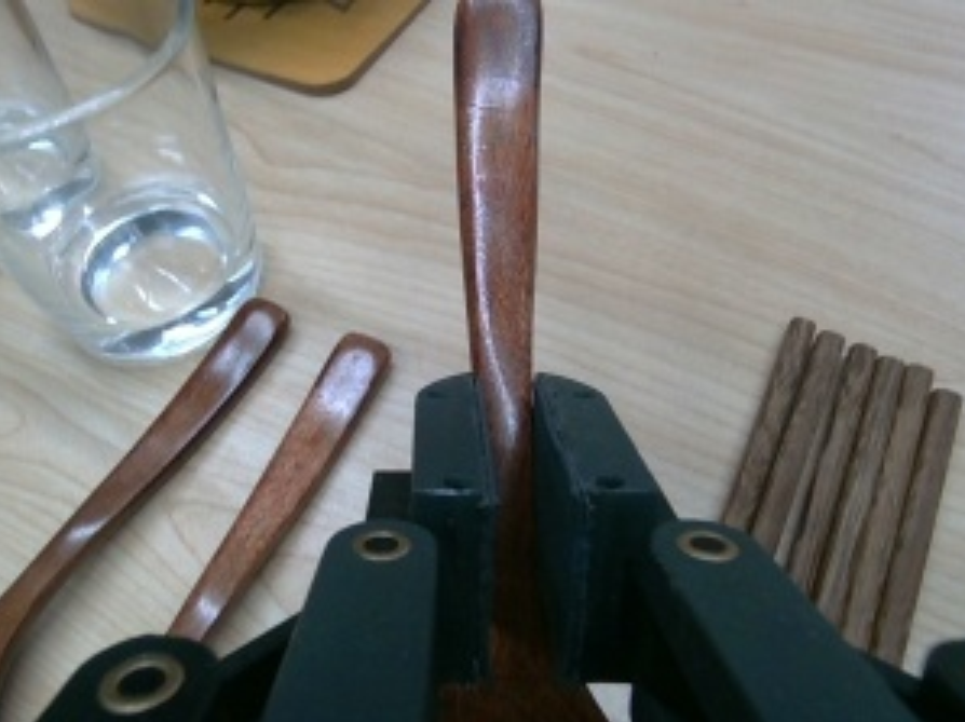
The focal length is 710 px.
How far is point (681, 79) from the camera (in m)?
0.261
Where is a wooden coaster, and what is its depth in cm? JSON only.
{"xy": [306, 43], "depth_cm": 27.4}
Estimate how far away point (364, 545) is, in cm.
7.1
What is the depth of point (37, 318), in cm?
21.5
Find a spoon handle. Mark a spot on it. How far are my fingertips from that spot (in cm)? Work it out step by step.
Where the fingertips would meet: pixel (500, 429), depth ~ 11.2 cm
Spoon handle: pixel (348, 380), depth ~ 19.2 cm
Ahead = object depth - fingertip depth = 19.2 - 11.2 = 8.0 cm
Right of the fingertips ~ -3.5 cm
Down from the fingertips ~ -0.9 cm
Distance = sqrt(ahead**2 + right**2 + down**2) = sqrt(8.0**2 + (-3.5)**2 + (-0.9)**2) = 8.8 cm
